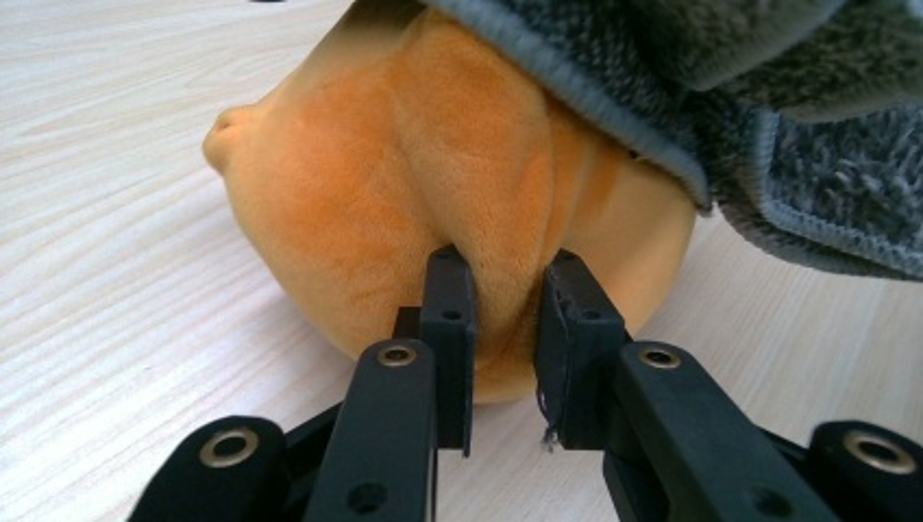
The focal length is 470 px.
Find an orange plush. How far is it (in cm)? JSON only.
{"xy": [408, 151], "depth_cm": 9.5}
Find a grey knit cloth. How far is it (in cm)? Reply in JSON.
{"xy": [665, 72], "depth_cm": 10.5}
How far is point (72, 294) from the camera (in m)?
0.167
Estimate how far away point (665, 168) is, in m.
0.120
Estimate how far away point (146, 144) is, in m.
0.217
